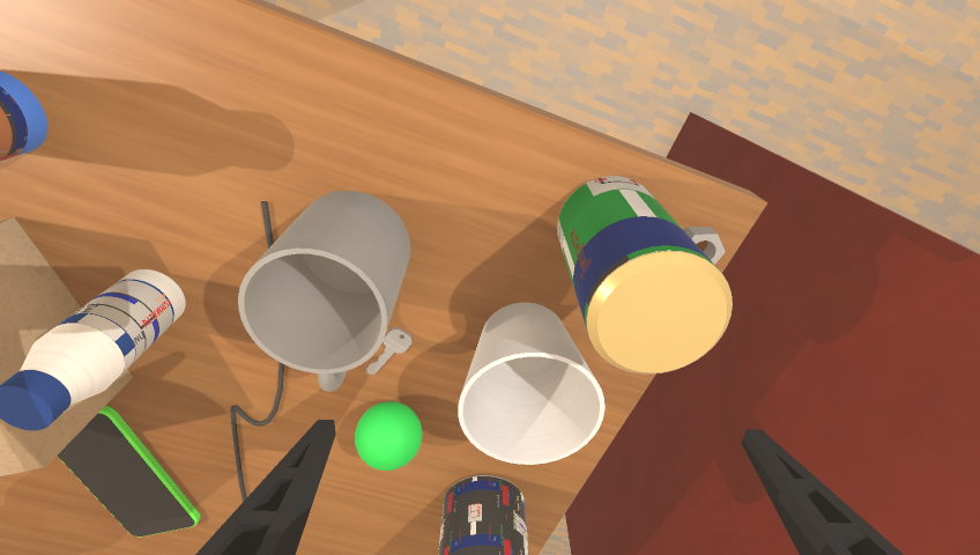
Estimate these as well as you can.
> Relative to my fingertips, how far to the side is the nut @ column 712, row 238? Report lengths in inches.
5.1 inches right, roughly.
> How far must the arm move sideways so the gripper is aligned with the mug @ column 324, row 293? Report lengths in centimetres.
Probably 12.6 centimetres left.
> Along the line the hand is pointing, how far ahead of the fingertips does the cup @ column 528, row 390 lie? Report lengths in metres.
The cup @ column 528, row 390 is 0.201 metres ahead.
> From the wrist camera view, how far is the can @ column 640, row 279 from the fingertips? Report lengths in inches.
Something like 4.4 inches.
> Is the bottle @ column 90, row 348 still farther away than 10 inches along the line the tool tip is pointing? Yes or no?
no
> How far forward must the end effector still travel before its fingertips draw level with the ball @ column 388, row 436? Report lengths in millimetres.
About 179 millimetres.
